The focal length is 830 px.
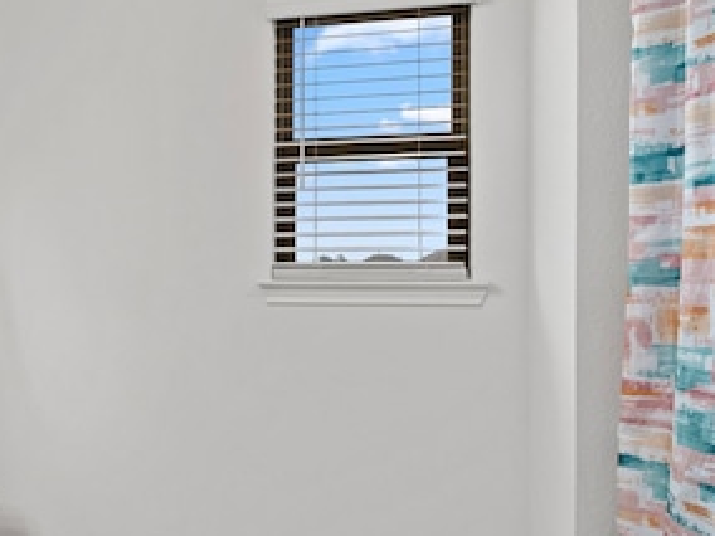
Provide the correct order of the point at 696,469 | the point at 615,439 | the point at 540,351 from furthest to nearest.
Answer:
the point at 540,351 > the point at 615,439 > the point at 696,469

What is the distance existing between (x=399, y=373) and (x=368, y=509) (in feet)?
1.40

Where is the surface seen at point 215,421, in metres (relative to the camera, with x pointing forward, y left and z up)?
(2.60, 0.46, -0.49)

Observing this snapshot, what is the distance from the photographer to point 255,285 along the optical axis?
2603mm

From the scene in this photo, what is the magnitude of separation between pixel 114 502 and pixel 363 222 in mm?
1217

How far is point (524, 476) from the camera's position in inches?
101

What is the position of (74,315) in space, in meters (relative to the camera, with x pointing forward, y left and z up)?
(2.63, 0.94, -0.16)

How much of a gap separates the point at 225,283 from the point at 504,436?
951mm

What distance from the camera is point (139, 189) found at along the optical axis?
8.58 feet

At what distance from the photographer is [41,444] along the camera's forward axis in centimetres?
263

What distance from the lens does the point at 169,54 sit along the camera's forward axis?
262cm

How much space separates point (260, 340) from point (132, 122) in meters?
0.83

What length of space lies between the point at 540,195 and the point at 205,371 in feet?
3.67

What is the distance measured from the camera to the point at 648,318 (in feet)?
5.57

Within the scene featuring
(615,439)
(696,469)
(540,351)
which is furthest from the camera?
(540,351)

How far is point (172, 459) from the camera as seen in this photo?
8.56ft

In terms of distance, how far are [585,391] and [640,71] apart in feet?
2.16

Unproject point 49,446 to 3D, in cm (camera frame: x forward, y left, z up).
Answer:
(262, 103, -60)

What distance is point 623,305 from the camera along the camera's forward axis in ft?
6.20

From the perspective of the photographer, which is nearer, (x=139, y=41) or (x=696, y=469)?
(x=696, y=469)

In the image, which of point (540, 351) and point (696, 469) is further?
point (540, 351)

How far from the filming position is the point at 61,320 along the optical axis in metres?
2.63

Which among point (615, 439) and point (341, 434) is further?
point (341, 434)
